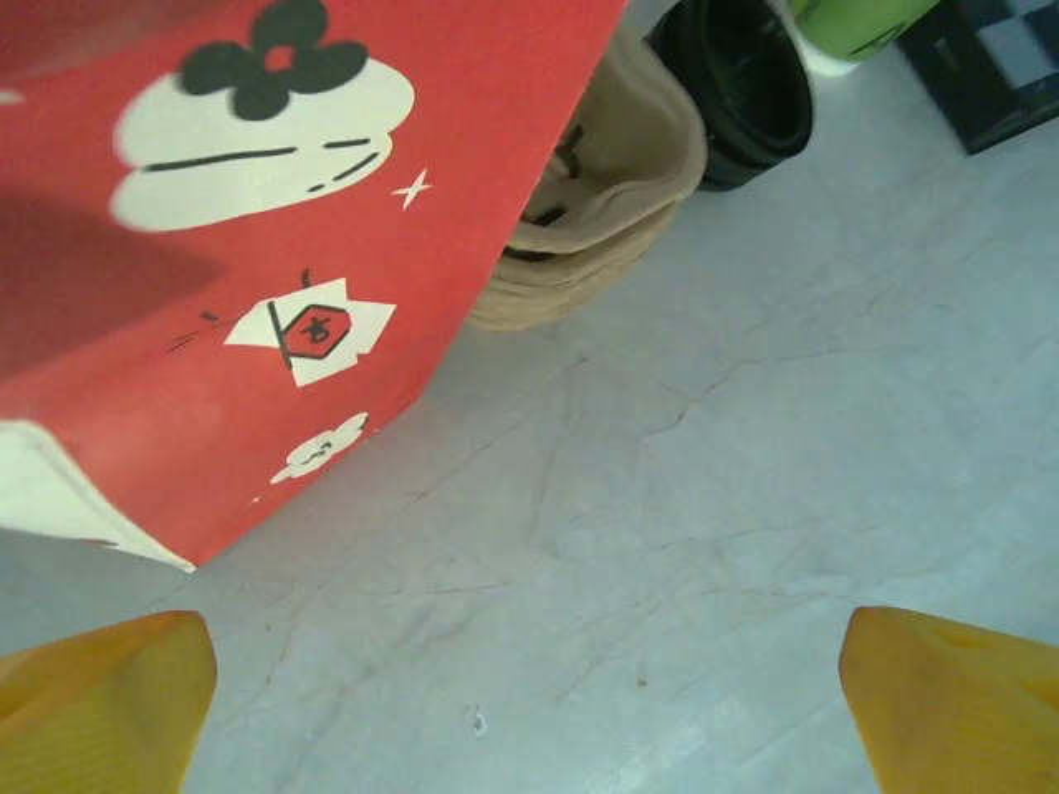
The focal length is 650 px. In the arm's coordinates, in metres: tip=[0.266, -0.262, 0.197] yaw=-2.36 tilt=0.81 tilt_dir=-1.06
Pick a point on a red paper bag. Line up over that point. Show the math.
Red paper bag: at (249, 215)
Where the gripper would land: (404, 623)
Error right in the picture ≈ -0.041 m
Error up in the picture ≈ 0.053 m
Picture right, in the arm's axes = (cos(yaw), sin(yaw)) = (cos(-2.36), sin(-2.36)) = (-0.710, -0.704)
Picture up, in the arm's axes = (-sin(yaw), cos(yaw)) = (0.704, -0.710)
Move = error right × picture right + error up × picture up = -0.041 × (-0.710, -0.704) + 0.053 × (0.704, -0.710) = (0.066, -0.009) m
Target = tip + move = (0.266, -0.262) + (0.066, -0.009) = (0.332, -0.271) m
Distance to move = √(0.066² + (-0.009)²) = 0.067 m
Lined up already (within 0.02 m)? 0.067 ≥ 0.02, so no
